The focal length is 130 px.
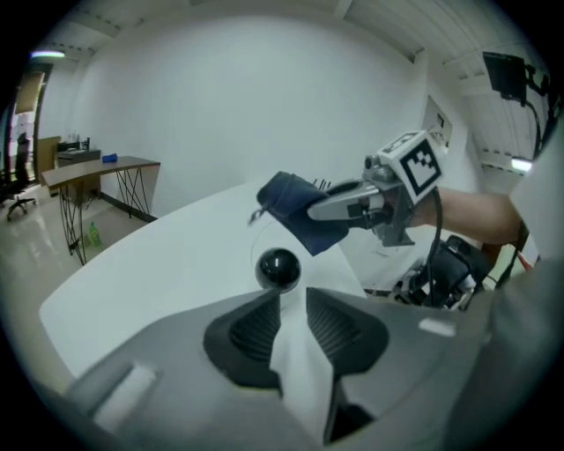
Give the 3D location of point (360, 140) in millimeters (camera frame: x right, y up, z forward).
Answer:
(581, 669, 873)

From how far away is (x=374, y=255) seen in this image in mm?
1105

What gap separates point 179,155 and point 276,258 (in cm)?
136.5

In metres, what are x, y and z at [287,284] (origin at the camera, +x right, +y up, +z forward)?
(0.000, -0.074, 0.156)

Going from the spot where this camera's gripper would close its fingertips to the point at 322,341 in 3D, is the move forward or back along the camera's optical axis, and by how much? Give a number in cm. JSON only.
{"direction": "back", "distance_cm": 2.3}

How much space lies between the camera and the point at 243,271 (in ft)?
0.836

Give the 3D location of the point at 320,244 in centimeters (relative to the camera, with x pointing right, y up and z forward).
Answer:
(5.1, -3.1, 20.3)

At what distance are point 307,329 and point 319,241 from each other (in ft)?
0.489

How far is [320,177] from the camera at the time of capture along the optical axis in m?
1.010

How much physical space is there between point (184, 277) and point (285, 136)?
1039mm

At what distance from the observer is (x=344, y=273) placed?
36.0cm

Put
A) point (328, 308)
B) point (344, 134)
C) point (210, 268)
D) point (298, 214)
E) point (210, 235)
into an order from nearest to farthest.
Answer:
point (328, 308) < point (298, 214) < point (210, 268) < point (210, 235) < point (344, 134)

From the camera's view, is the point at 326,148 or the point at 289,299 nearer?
the point at 289,299

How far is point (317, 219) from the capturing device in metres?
0.176

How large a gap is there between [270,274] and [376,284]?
1637 mm

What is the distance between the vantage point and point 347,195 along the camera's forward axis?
5.94 inches

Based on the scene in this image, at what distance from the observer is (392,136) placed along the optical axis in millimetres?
828

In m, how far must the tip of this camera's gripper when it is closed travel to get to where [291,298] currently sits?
0.153

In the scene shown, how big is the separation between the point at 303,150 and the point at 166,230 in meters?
0.980

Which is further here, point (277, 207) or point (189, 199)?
point (189, 199)

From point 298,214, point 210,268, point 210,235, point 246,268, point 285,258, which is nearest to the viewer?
point 285,258

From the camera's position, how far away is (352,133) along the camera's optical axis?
856 millimetres

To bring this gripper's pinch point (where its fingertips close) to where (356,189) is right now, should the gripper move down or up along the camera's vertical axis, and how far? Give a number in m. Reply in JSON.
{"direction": "up", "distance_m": 0.098}

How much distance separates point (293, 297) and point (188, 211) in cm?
39.8

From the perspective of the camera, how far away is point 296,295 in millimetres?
245

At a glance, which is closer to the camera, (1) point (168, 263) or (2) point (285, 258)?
(2) point (285, 258)

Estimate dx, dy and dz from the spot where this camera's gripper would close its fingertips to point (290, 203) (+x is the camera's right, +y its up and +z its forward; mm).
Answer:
(-4, 83, 72)
